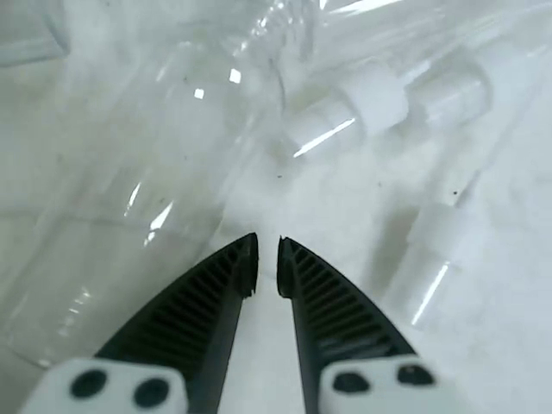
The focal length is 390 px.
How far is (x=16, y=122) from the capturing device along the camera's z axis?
129 mm

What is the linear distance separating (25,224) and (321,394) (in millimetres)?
111

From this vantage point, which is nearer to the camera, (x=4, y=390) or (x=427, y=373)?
(x=427, y=373)

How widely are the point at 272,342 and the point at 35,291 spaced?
0.268ft

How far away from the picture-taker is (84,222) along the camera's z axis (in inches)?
5.19

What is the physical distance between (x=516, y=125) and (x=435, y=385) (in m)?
0.128

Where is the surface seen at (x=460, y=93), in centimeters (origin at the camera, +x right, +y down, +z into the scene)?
(6.1, -3.9, 13.5)

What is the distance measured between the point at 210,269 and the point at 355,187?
0.066 meters

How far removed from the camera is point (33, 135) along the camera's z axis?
0.426 ft

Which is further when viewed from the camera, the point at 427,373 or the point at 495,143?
the point at 495,143

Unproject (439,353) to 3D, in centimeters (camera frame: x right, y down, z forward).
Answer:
(6.1, 5.7, 15.4)

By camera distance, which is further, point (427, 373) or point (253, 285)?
point (253, 285)

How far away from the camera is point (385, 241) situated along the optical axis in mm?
151

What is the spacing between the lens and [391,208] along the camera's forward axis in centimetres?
15.1

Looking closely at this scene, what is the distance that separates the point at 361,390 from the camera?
7.6cm

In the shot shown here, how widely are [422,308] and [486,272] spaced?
0.041m

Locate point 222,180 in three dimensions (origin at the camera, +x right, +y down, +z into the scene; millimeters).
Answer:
(-22, -10, 140)

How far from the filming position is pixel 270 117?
0.143 meters

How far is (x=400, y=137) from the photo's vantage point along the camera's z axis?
15.2cm

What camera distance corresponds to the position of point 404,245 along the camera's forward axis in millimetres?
152

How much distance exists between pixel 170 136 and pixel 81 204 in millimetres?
37
